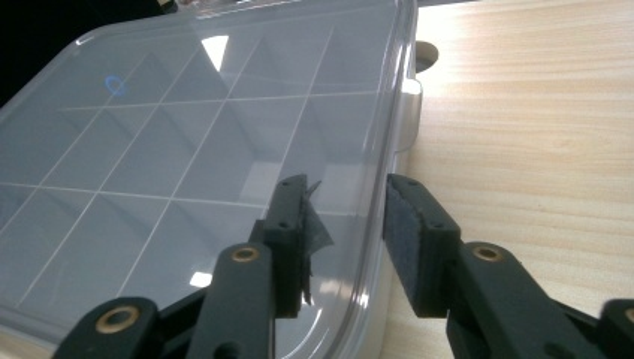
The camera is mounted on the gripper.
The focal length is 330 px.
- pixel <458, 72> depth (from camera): 26.3 cm
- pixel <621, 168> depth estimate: 18.6 cm
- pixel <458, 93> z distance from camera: 25.0 cm
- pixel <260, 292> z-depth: 6.0 cm
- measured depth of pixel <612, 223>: 17.1 cm
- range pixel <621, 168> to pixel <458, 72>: 12.7 cm
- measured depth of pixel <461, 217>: 19.5 cm
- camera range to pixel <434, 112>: 24.6 cm
